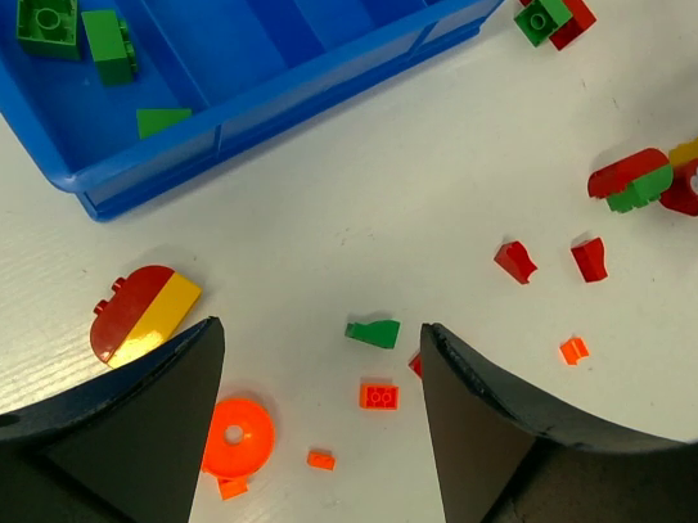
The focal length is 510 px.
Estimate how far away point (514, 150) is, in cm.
41.5
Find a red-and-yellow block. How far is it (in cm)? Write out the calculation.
Pixel: (152, 300)
Edges: (103, 361), (172, 270)
Apparent size = sqrt((172 - 103)^2 + (361 - 270)^2) = 114 px
Actual size: about 6.4 cm
Depth = focal length * actual size / apparent size = 510 * 6.4 / 114 = 28.6 cm
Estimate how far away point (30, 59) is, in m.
0.311
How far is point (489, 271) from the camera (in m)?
0.391
